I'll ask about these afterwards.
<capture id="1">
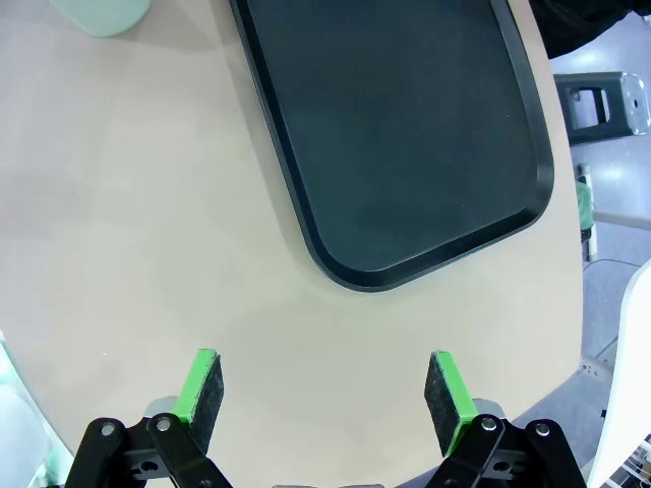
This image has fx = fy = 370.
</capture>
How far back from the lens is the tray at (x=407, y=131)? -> About 28.7cm
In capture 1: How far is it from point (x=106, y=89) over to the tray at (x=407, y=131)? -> About 24.2cm
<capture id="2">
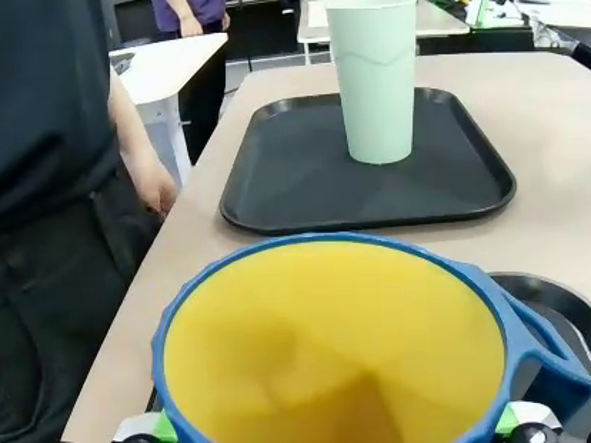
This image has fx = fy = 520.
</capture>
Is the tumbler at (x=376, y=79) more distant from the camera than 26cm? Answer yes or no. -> Yes
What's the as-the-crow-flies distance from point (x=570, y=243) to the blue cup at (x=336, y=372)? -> About 29.2cm
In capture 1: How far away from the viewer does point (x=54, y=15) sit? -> About 19.3cm
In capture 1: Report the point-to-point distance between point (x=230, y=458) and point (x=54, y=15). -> About 42.8cm
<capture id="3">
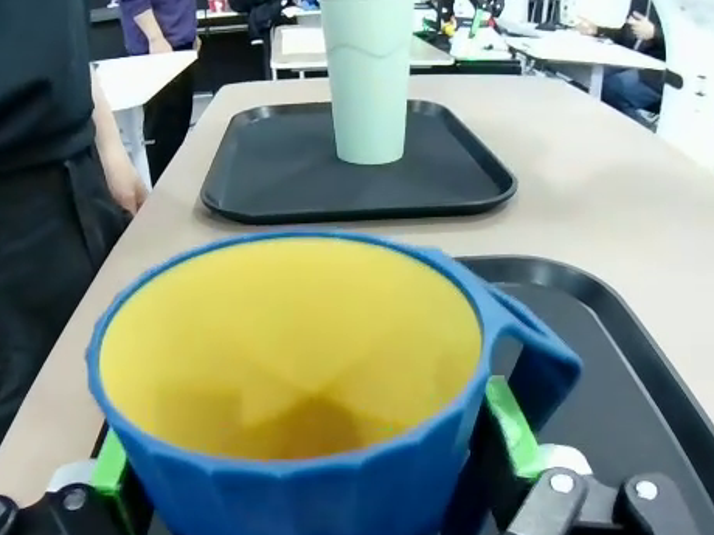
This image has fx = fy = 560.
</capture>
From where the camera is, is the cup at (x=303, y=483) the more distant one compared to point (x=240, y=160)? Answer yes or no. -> No
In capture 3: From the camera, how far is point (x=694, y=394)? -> About 24.7cm
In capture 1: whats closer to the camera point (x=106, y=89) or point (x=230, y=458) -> Point (x=106, y=89)
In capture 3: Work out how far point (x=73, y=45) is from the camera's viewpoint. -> About 32.6cm
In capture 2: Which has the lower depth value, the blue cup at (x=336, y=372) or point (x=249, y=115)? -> The blue cup at (x=336, y=372)
